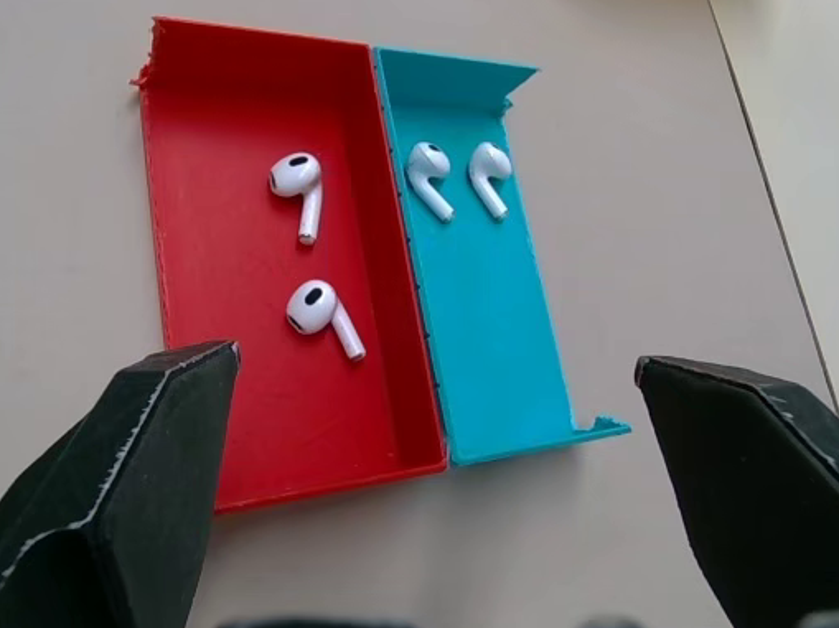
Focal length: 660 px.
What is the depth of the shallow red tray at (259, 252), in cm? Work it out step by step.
True size ≈ 7.8 cm
Opposite edges: (159, 271), (402, 225)
Size in the image = √((402 - 159)² + (271 - 225)²) = 247 px
Distance from the camera = focal length × true size / size in the image = 660 × 7.8 / 247 = 20.8 cm
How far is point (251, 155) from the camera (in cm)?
22.6
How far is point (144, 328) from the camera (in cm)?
19.8
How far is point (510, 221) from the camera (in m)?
0.262
